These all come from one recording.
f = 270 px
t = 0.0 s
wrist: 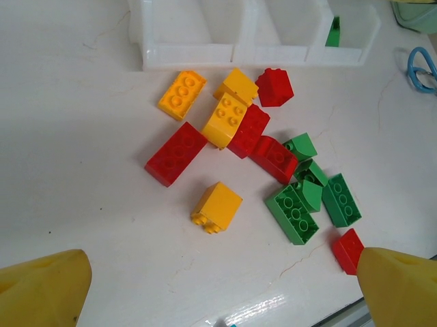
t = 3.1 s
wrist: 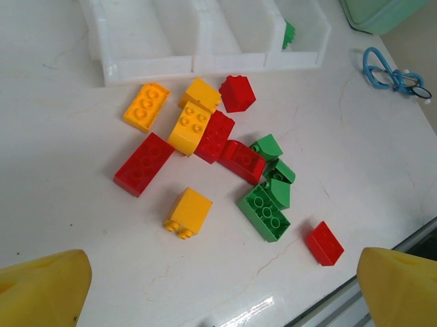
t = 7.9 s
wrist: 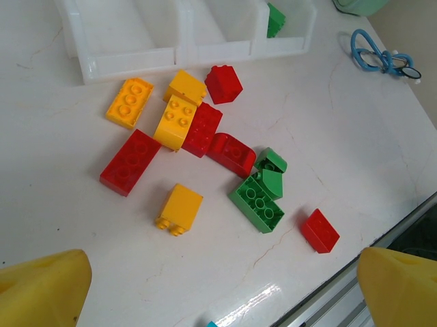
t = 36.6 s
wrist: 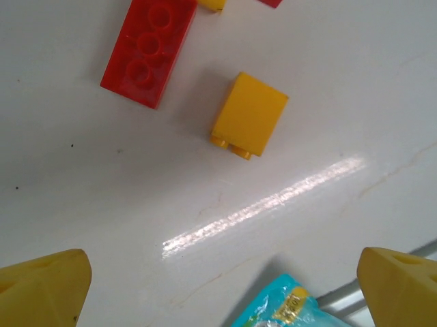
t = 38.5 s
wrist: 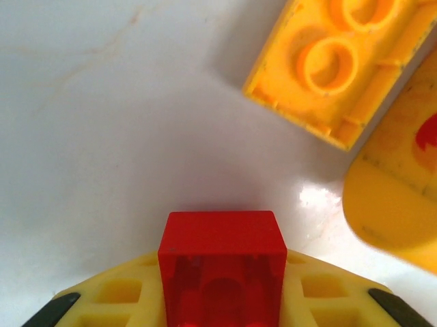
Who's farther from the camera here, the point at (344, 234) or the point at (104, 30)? The point at (344, 234)
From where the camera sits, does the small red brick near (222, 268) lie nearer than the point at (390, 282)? Yep
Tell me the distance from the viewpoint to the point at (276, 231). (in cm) Approx. 7.3cm
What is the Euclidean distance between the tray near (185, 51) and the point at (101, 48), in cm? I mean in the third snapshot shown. Approx. 10.3cm
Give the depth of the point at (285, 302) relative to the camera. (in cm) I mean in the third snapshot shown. Approx. 31.0cm
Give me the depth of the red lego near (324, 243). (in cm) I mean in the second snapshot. Approx. 33.8cm
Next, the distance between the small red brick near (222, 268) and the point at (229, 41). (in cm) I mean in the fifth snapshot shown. Approx. 5.9cm
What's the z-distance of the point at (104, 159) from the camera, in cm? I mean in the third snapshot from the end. Approx. 27.8cm
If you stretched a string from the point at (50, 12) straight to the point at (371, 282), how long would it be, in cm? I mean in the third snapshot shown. Approx. 39.5cm
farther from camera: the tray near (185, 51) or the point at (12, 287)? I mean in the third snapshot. The tray near (185, 51)
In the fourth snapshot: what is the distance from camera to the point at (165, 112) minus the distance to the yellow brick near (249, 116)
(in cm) Approx. 2.4cm
